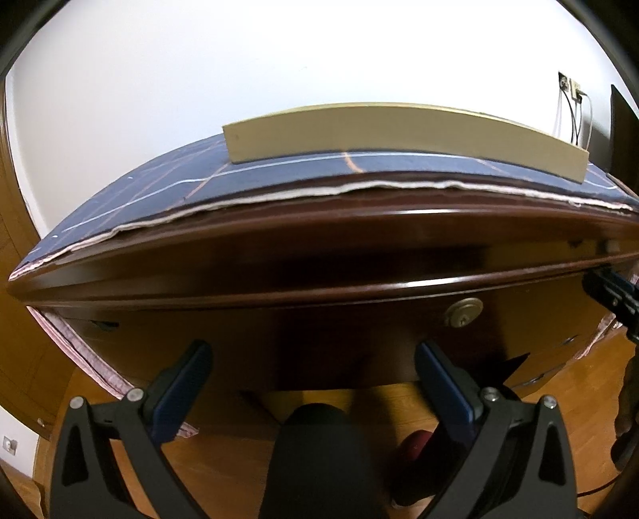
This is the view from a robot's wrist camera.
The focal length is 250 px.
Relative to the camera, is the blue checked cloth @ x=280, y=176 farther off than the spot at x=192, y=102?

nope

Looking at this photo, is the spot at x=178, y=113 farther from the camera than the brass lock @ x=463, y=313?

yep

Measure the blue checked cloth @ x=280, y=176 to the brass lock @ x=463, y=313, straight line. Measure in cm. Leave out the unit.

12.8

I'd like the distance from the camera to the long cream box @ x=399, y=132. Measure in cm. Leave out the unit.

13.8

